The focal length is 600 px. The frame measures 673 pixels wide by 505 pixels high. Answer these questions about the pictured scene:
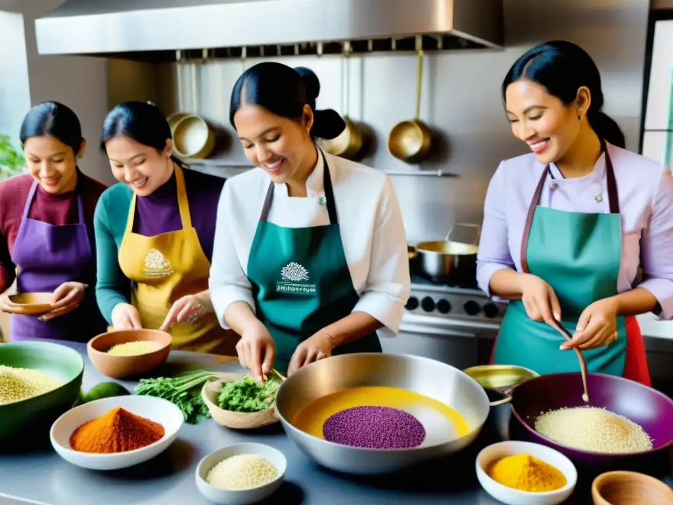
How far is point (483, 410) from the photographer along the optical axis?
111 centimetres

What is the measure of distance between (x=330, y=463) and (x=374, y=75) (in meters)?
2.54

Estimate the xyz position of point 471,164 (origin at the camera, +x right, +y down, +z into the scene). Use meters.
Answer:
(0.69, -0.45, 3.07)

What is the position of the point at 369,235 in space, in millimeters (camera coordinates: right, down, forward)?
(88, -44, 1596)

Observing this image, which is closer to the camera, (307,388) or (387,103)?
(307,388)

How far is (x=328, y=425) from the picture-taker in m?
1.14

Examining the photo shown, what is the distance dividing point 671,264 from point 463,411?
0.82 m

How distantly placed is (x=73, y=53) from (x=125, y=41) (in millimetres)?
314

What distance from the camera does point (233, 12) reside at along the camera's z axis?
2.21 meters

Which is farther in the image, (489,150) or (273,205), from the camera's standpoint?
(489,150)

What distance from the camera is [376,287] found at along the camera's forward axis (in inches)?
64.4

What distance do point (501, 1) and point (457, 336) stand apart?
157 centimetres

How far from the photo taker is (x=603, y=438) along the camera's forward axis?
1.08 m

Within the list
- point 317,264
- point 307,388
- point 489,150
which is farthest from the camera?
point 489,150

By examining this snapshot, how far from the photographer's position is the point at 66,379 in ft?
4.44

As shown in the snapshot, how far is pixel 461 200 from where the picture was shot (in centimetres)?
312

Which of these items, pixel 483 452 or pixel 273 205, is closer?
pixel 483 452

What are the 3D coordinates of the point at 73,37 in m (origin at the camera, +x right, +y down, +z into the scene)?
(-1.11, -0.90, 2.53)

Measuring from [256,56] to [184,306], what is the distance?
7.13 feet

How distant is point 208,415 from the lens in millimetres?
1294

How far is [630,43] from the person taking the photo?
268cm

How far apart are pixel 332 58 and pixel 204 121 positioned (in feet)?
2.76

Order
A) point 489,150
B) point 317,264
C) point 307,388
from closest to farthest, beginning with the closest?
point 307,388 < point 317,264 < point 489,150
